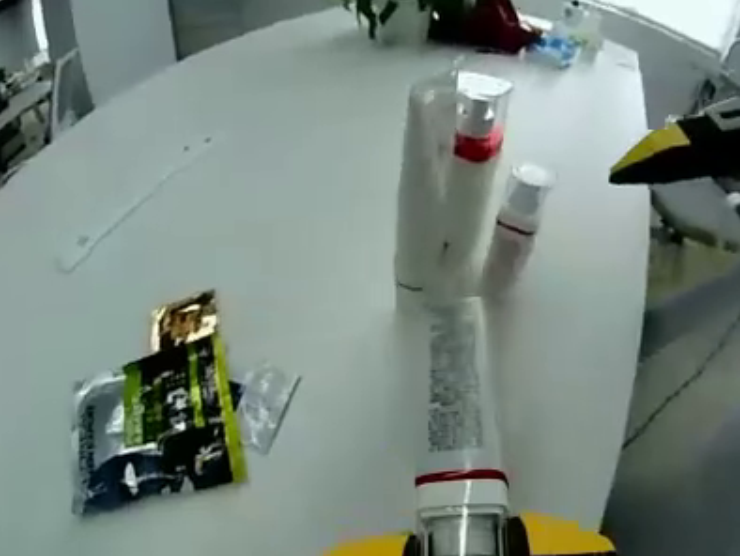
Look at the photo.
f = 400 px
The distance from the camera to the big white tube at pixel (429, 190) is 22 centimetres.
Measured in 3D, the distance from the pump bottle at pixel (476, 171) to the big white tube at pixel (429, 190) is 5 centimetres.
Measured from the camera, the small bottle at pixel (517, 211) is 25 centimetres away.
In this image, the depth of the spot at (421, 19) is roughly 83 centimetres.
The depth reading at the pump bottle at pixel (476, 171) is 25 centimetres.
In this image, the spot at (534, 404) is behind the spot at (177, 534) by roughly 5 centimetres.
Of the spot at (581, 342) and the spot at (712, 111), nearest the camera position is the spot at (712, 111).
